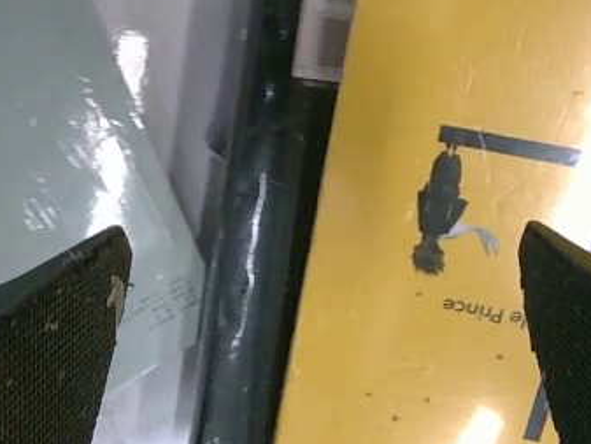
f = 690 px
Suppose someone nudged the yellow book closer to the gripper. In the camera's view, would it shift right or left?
Left

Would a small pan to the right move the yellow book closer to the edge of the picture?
No

